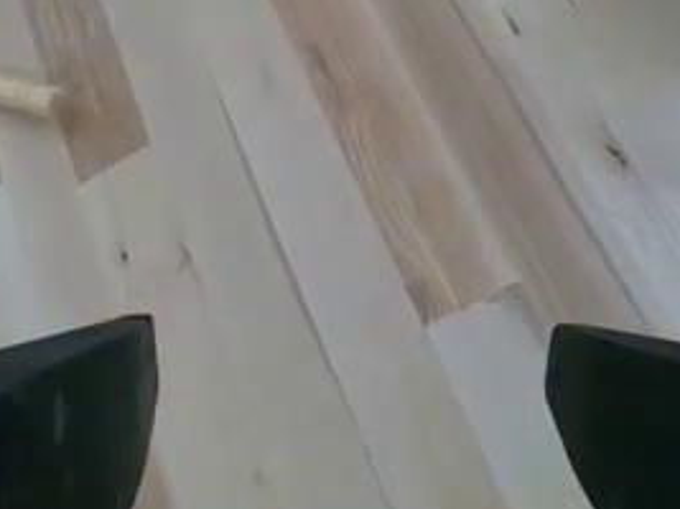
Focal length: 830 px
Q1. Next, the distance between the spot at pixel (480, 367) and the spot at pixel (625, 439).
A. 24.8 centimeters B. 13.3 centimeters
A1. A

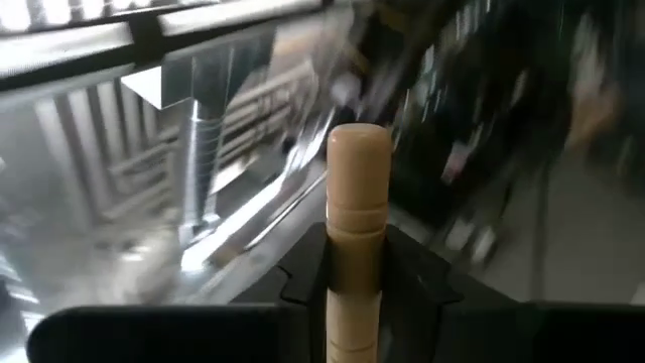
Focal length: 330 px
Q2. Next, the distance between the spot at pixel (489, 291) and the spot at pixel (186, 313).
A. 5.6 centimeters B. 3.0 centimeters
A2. A

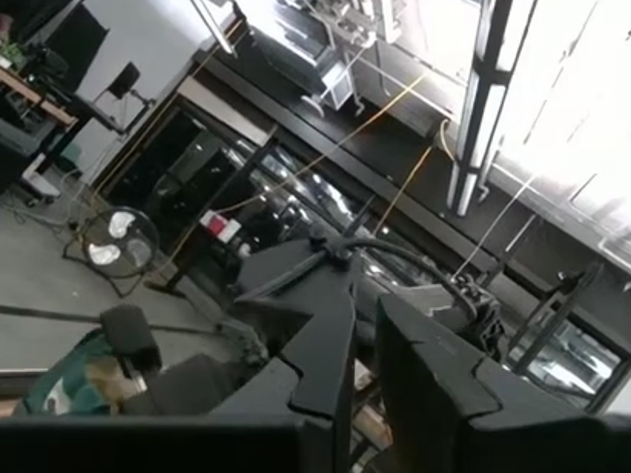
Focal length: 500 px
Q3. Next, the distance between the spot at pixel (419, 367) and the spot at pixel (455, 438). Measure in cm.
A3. 1.4 centimeters

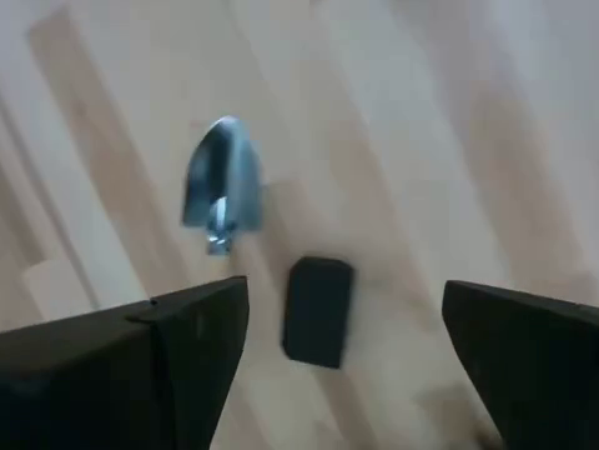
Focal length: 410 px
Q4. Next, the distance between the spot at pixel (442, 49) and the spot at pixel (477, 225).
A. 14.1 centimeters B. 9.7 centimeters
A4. B

